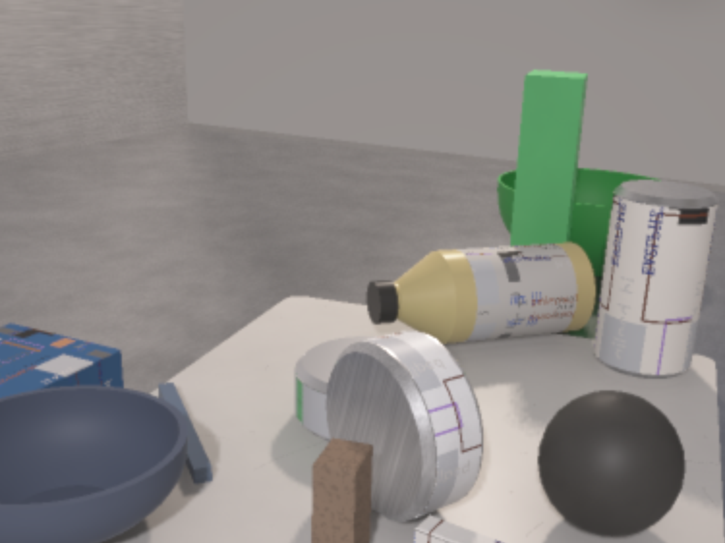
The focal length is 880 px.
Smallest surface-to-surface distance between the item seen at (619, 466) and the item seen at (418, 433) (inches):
1
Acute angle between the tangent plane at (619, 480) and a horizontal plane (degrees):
74
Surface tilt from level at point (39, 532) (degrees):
77
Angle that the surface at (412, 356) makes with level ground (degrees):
16
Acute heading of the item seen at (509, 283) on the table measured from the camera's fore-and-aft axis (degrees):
72
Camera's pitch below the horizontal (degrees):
17
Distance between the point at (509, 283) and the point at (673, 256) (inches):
4
